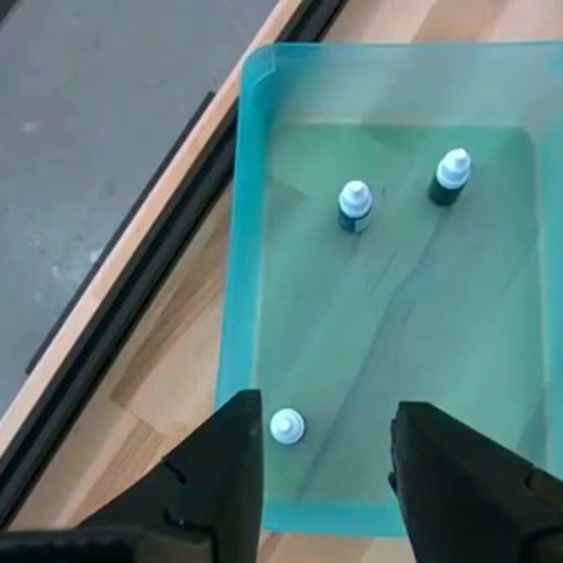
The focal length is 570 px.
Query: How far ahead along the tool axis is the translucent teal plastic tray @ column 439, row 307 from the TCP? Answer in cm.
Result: 22.5
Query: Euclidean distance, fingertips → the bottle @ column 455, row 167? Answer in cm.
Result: 24.5
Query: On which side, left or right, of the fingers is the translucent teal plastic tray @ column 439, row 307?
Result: right
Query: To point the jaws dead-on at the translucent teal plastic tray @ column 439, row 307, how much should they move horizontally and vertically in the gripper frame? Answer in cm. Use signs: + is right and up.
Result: (8.3, -5.4)
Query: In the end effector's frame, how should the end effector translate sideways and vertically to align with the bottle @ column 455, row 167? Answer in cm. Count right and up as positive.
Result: (8.5, 2.7)
